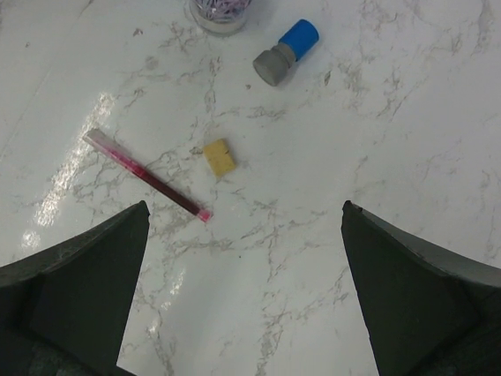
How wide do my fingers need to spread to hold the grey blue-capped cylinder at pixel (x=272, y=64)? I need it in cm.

About 2.5 cm.

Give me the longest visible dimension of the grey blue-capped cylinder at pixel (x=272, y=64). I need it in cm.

About 6.9 cm.

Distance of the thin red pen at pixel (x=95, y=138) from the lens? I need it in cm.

About 33.0 cm.

